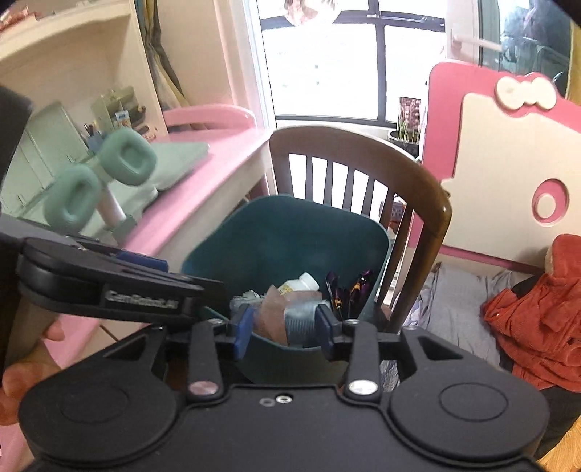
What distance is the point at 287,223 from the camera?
431 mm

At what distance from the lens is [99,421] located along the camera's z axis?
0.120 ft

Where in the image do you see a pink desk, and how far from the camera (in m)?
(203,171), 0.499 m

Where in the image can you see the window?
(349,73)

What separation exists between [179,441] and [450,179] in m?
0.59

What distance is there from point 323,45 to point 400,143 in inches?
40.46

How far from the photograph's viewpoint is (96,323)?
0.28 m

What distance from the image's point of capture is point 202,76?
66.1 cm

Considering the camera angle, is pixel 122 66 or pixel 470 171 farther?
pixel 122 66

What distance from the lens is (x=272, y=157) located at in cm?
61.6

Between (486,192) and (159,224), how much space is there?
24.81 inches

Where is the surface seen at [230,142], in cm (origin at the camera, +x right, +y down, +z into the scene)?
(-12.8, -24.2, 59.1)

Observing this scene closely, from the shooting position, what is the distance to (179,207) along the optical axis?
419mm

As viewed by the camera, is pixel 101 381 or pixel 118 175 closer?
pixel 101 381

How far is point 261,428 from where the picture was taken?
4.4 centimetres

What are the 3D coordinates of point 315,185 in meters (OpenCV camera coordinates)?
(0.074, -0.153, 0.667)

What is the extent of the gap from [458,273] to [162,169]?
683 millimetres

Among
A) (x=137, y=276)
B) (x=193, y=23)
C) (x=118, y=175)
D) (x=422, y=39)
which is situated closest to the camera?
(x=137, y=276)

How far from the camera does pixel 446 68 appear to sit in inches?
14.58
